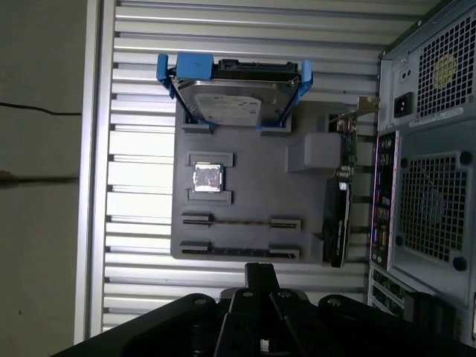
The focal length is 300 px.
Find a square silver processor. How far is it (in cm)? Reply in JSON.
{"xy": [207, 174], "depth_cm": 35.7}
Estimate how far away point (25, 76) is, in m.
1.158
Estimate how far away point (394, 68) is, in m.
0.359
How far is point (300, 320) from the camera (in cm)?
9.1
